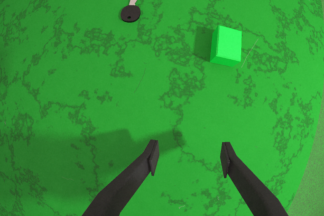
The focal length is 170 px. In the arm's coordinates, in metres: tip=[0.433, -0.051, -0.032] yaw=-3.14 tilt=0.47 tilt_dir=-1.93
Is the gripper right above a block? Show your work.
Block: at (226, 46)
Going straight down, the gripper lands at: (184, 142)
Gap right in the image ≈ 0.034 m
Gap up in the image ≈ 0.092 m
Image right, in the arm's axes = (cos(yaw), sin(yaw)) = (cos(-3.14), sin(-3.14)) = (-1.000, -0.002)
Image up, in the arm's axes = (-sin(yaw), cos(yaw)) = (0.002, -1.000)
Move = gap right · image right + gap up · image up = 0.034 · (-1.000, -0.002) + 0.092 · (0.002, -1.000) = (-0.034, -0.092) m
Target = tip + move = (0.433, -0.051) + (-0.034, -0.092) = (0.399, -0.143) m
Length of the move = √((-0.034)² + (-0.092)²) = 0.098 m
Lined up (within 0.02 m)? 0.098 ≥ 0.02, so no
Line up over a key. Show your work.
Key: at (131, 11)
Going straight down, the gripper lands at: (184, 142)
Gap right in the image ≈ -0.063 m
Gap up in the image ≈ 0.136 m
Image right, in the arm's axes = (cos(yaw), sin(yaw)) = (cos(-3.14), sin(-3.14)) = (-1.000, -0.002)
Image up, in the arm's axes = (-sin(yaw), cos(yaw)) = (0.002, -1.000)
Move = gap right · image right + gap up · image up = -0.063 · (-1.000, -0.002) + 0.136 · (0.002, -1.000) = (0.063, -0.136) m
Target = tip + move = (0.433, -0.051) + (0.063, -0.136) = (0.496, -0.187) m
Length of the move = √(0.063² + (-0.136)²) = 0.150 m
Already lined up (within 0.02 m)? 0.150 ≥ 0.02, so no
